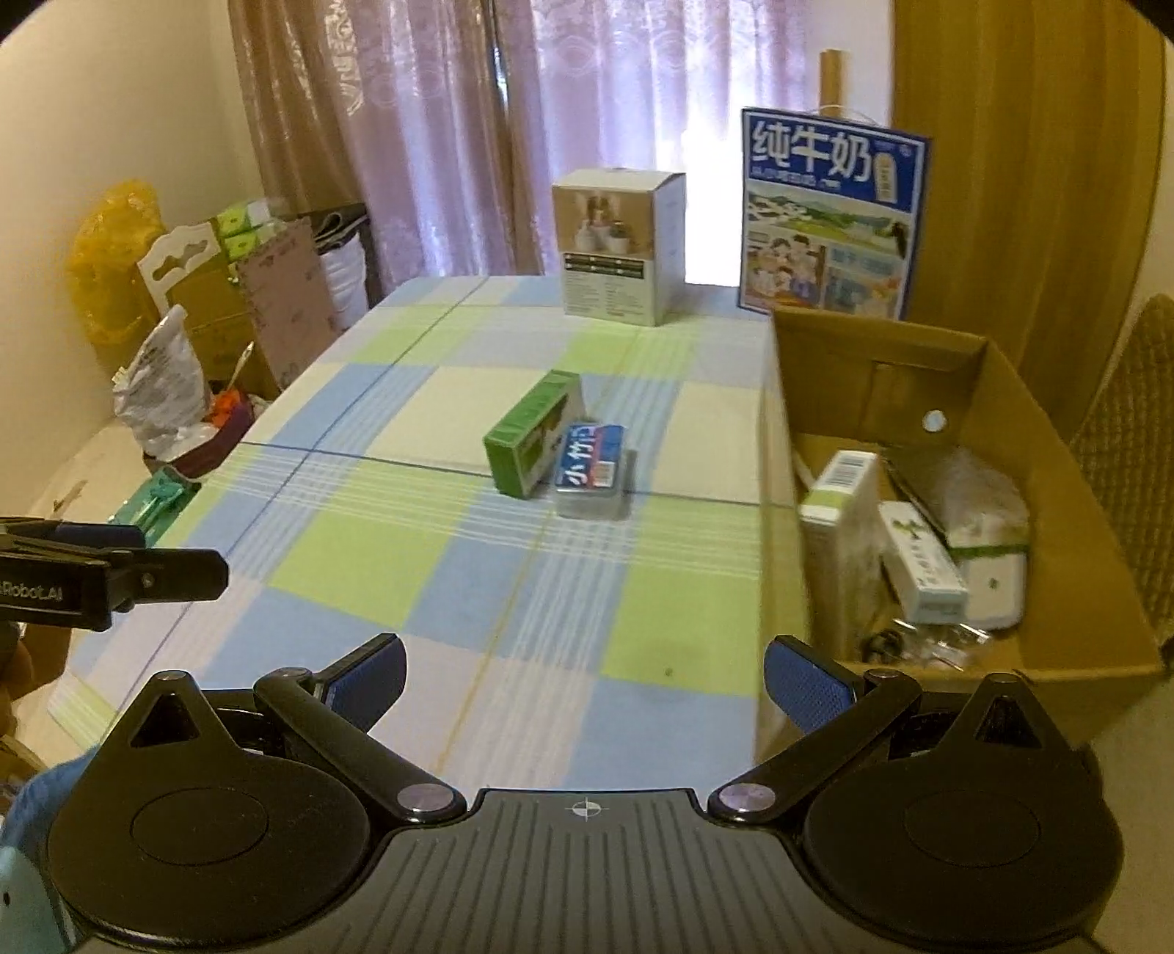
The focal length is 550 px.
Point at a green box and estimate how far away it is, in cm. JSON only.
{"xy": [531, 442], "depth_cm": 45.5}
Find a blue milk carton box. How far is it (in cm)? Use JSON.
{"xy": [828, 217], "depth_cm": 53.8}
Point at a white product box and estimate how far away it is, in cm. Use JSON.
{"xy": [621, 245], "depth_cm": 60.9}
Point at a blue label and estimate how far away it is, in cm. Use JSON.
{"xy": [593, 474], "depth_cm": 44.0}
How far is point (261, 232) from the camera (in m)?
1.208
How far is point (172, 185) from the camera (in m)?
1.240
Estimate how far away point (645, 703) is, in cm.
32.6
